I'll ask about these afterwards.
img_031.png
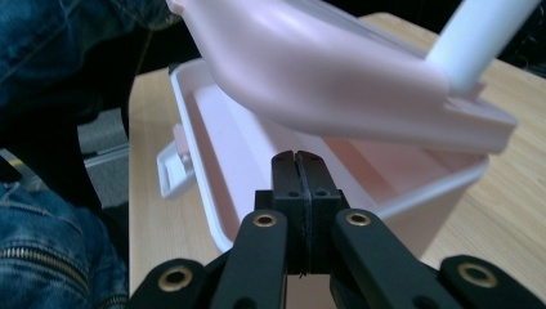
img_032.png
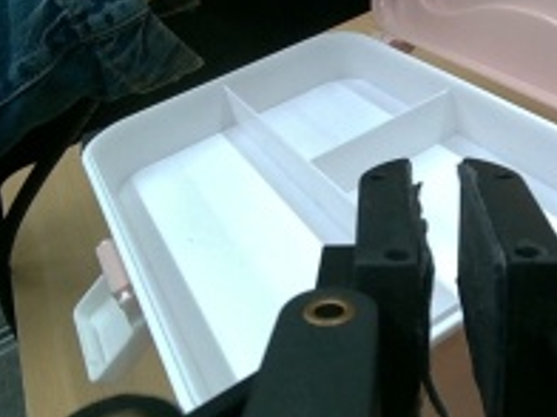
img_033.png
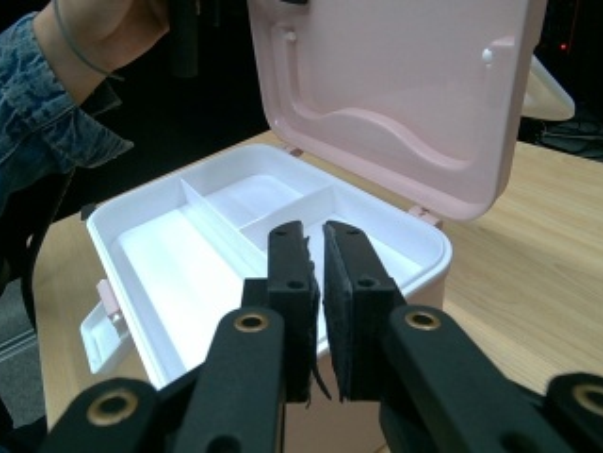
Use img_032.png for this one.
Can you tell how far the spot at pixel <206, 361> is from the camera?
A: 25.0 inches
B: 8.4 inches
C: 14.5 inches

B

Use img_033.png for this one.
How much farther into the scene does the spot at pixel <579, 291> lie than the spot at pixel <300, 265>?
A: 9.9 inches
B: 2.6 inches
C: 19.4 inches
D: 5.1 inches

A

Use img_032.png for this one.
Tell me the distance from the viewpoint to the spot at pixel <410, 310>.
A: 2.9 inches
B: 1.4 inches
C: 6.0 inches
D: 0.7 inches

A

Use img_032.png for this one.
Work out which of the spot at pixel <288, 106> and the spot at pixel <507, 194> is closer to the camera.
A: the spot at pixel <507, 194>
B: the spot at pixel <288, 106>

A

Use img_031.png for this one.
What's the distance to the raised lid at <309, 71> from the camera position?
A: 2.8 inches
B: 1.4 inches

A

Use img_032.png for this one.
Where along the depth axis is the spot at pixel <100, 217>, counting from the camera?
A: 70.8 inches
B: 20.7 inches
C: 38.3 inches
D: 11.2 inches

B

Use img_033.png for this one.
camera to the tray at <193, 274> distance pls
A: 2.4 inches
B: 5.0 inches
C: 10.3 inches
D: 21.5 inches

C

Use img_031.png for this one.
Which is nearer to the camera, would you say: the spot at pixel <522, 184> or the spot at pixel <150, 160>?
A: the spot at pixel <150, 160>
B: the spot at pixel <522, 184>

B

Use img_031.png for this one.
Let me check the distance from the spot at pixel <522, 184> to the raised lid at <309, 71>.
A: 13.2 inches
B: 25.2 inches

A

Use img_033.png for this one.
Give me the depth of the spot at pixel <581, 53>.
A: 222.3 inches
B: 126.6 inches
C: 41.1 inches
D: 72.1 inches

D

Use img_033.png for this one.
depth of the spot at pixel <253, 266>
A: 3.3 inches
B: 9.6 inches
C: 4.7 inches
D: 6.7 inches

B

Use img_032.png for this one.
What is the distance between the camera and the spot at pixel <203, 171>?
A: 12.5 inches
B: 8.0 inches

A

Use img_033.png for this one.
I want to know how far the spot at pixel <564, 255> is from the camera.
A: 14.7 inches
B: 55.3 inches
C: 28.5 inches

A

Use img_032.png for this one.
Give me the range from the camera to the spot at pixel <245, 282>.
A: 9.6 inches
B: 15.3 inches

A

